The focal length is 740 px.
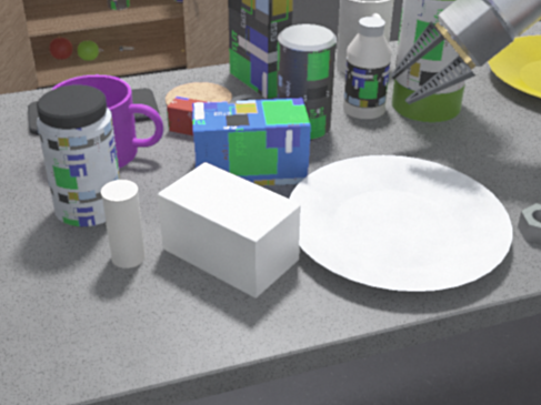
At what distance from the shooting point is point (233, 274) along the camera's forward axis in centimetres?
66.7

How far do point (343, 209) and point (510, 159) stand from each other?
0.225 meters

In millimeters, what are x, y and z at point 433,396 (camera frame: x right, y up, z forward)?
(312, -372, 1424)

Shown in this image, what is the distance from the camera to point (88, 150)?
690mm

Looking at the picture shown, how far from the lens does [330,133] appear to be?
0.898 metres

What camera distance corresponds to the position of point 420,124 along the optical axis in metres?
0.917

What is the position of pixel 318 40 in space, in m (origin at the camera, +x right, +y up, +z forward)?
(0.053, 0.179, 0.823)

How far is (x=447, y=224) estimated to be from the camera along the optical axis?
29.45 inches

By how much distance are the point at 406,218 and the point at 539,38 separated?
484mm

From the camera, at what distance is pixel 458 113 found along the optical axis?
937mm

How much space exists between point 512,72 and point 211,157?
47.7 cm

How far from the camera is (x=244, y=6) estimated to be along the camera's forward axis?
3.069ft

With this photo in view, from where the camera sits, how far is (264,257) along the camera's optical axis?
650mm
